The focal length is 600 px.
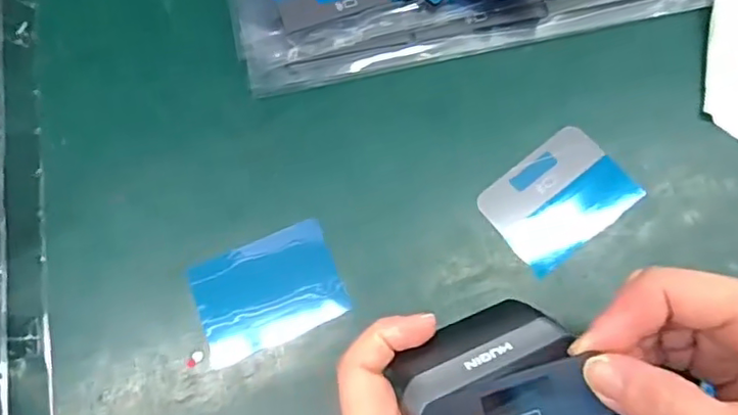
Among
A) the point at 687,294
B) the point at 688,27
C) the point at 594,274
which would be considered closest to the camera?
the point at 687,294

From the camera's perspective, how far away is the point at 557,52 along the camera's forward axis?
32.9 cm

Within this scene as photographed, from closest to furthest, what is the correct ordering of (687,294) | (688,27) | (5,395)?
(687,294) < (5,395) < (688,27)

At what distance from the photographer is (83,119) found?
0.318 meters

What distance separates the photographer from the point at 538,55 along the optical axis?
12.98 inches

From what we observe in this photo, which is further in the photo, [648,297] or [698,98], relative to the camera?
[698,98]

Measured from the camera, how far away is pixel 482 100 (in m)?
0.324

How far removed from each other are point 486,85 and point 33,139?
0.251 metres

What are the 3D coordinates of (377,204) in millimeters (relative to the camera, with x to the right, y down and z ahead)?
(4, -2, 311)

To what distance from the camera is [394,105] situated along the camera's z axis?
1.061 feet

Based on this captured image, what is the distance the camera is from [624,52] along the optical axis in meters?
0.330

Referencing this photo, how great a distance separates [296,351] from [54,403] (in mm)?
117

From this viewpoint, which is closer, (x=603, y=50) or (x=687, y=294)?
(x=687, y=294)

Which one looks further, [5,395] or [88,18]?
[88,18]

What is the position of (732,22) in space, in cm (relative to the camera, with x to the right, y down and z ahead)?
(19.4, -10.0, 32.8)

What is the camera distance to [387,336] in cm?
23.9

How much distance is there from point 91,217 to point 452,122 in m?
0.197

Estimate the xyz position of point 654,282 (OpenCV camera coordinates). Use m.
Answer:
(0.098, 0.025, 0.217)

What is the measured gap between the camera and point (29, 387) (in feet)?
0.915

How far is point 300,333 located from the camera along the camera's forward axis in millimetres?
295

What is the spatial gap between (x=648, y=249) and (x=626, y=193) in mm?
29

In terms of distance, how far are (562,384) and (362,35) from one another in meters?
0.197

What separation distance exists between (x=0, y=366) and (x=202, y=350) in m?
0.089
